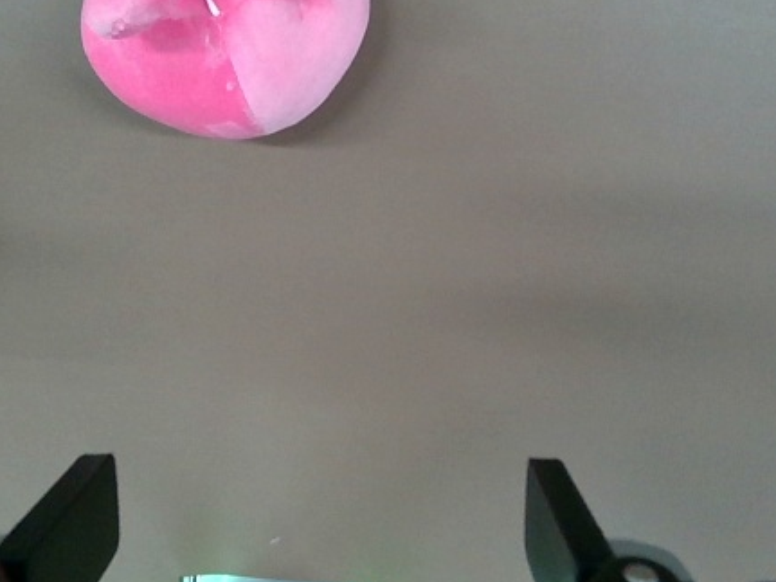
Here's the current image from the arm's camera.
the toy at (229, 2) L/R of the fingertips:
Left
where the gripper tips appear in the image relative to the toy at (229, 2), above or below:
Below
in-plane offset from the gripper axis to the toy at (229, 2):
Left by 6.9 cm / up by 15.5 cm
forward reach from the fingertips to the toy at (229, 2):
24.5 cm
